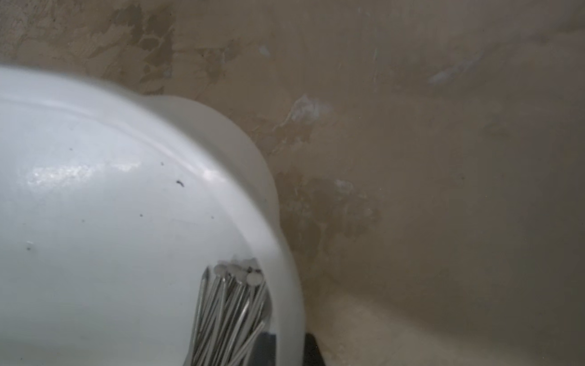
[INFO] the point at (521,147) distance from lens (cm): 12.5
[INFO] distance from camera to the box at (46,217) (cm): 12.9
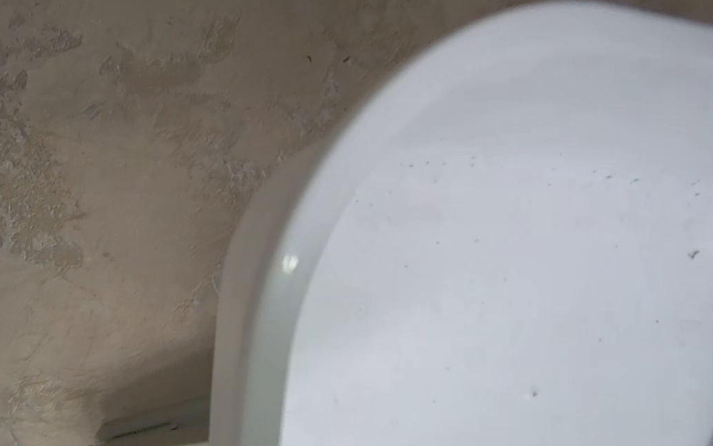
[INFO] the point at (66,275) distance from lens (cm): 22.7
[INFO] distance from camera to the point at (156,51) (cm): 23.1
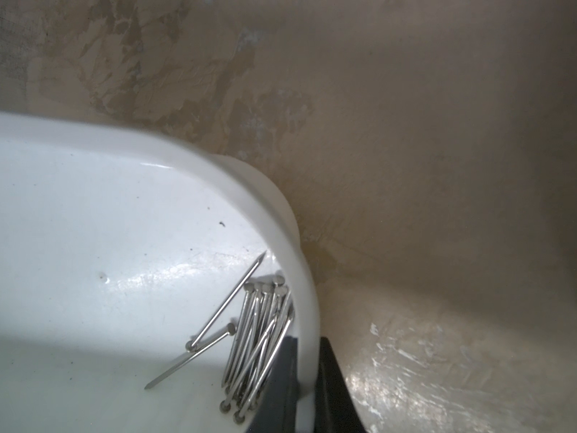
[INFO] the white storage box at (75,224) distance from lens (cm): 14.3
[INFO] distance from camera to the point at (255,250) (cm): 14.0
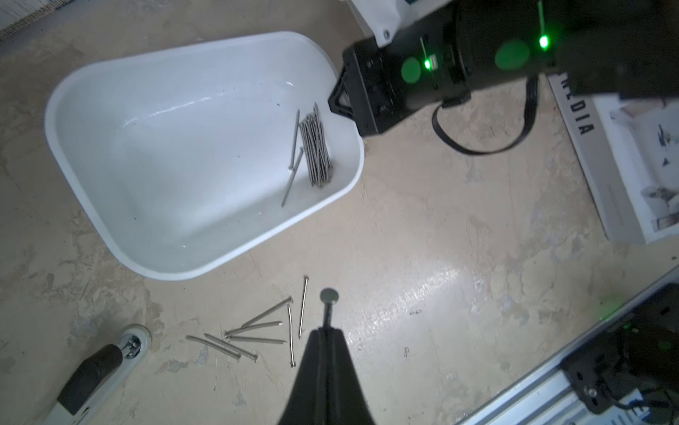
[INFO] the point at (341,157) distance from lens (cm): 30.1
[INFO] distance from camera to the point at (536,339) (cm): 32.3
